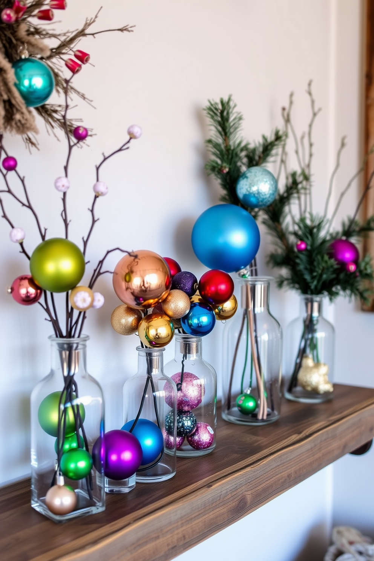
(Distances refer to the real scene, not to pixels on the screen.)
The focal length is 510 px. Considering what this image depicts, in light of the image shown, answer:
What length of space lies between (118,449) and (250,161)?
0.69m

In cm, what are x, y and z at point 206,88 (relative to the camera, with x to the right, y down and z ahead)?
(4, -41, 108)

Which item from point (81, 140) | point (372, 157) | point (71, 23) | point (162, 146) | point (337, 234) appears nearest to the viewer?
point (81, 140)

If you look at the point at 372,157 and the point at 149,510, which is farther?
the point at 372,157

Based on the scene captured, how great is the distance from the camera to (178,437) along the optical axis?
0.82m

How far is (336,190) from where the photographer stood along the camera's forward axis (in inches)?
61.9

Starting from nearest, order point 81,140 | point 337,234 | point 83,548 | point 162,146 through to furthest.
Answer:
point 83,548 < point 81,140 < point 162,146 < point 337,234

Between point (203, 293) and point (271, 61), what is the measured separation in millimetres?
766

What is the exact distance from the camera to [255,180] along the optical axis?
999 millimetres

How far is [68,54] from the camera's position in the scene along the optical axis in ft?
2.58

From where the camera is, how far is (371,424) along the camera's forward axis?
45.8 inches

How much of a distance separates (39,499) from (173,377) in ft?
0.91

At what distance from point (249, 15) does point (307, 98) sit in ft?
1.10

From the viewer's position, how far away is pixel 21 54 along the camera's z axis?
60 cm

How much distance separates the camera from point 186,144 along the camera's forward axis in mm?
1028

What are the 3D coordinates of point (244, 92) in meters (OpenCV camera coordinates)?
(0.13, -0.44, 1.20)

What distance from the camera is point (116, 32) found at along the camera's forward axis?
87 cm

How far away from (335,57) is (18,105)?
49.8 inches

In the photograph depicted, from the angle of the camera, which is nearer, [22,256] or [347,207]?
[22,256]

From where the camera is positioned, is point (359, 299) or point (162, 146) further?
point (359, 299)

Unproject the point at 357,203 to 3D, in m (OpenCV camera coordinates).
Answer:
(0.51, -0.23, 1.53)

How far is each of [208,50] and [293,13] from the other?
433 millimetres

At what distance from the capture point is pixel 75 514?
0.63 meters
